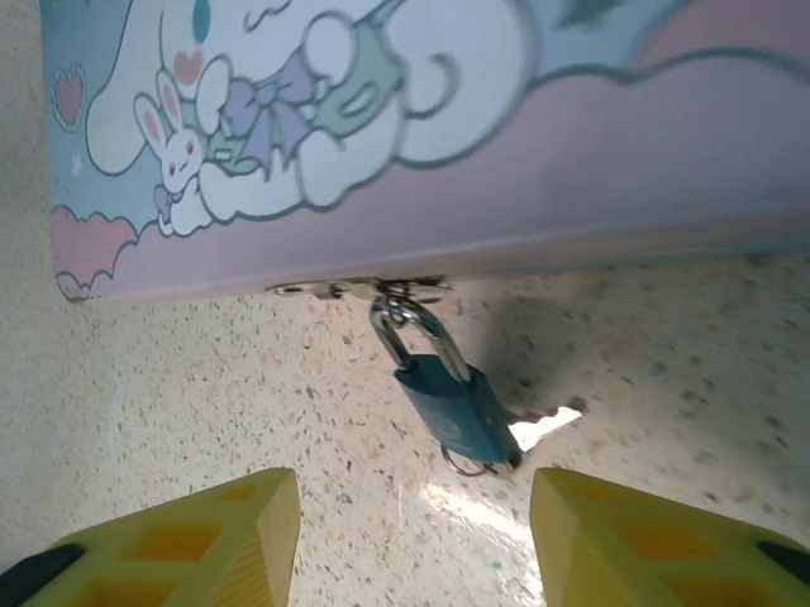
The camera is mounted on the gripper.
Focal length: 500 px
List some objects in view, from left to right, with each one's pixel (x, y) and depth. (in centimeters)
pastel cartoon box: [198, 147]; 8.3 cm
blue padlock: [456, 401]; 10.6 cm

